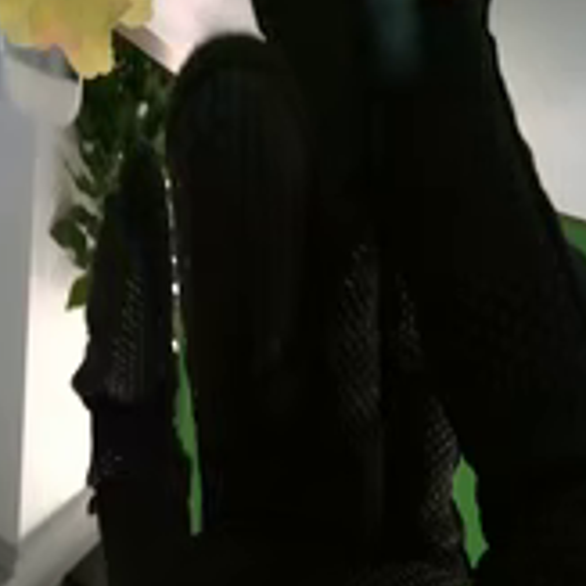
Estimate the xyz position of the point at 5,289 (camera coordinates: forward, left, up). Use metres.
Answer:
(2.446, 1.772, 0.013)

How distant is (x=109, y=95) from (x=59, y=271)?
2.409 feet

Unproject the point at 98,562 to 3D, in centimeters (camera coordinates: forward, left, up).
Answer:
(319.3, 157.9, -123.3)

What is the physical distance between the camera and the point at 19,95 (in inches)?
89.35

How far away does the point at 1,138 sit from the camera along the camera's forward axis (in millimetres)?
2373

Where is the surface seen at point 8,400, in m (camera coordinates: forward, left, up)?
(2.502, 1.803, -0.385)

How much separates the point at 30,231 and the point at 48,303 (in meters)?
0.297

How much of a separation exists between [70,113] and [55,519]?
5.478 ft

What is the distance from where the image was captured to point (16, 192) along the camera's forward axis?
2.388 m

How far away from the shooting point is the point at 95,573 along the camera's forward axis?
312.1 cm

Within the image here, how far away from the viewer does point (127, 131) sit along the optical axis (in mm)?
2482

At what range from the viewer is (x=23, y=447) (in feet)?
8.260

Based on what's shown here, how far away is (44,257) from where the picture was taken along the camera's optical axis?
2.486 meters

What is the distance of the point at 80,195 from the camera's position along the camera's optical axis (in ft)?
8.433

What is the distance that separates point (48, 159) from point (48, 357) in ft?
2.403

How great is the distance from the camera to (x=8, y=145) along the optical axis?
2.370 metres
